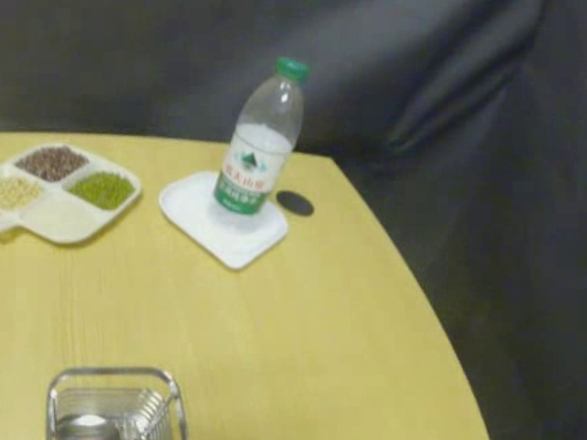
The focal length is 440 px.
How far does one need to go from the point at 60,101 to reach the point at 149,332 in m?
0.43

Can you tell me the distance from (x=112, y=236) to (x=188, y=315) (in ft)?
0.43

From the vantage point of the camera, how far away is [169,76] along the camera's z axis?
0.61 meters

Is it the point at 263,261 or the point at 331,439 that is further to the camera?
the point at 263,261

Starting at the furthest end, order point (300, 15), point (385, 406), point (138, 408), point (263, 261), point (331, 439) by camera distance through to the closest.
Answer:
point (300, 15), point (263, 261), point (385, 406), point (331, 439), point (138, 408)

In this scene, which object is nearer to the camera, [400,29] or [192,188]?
[192,188]

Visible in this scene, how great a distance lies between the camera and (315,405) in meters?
0.38

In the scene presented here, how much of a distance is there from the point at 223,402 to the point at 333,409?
0.371 ft

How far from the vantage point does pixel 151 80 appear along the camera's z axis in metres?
0.60

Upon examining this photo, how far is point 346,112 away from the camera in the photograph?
74.1cm

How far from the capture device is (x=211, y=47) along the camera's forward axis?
59.8 centimetres

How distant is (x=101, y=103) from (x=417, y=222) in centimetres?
61.7

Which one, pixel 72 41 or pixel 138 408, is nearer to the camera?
pixel 138 408

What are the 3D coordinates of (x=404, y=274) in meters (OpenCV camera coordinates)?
(0.155, 0.076, 0.593)

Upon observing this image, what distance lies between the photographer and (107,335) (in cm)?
34.7

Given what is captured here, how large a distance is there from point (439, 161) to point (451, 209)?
0.341ft

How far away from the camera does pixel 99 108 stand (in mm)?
605

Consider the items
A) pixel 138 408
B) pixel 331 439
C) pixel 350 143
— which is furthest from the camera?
pixel 350 143

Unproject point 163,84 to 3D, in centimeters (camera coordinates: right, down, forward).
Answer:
(-17.2, -23.5, 61.5)

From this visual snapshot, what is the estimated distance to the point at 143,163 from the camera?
0.57 m

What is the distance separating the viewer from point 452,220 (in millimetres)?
849

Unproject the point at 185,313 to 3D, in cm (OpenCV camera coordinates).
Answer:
(-10.1, 10.2, 40.2)

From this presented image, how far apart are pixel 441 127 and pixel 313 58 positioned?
29.0 centimetres
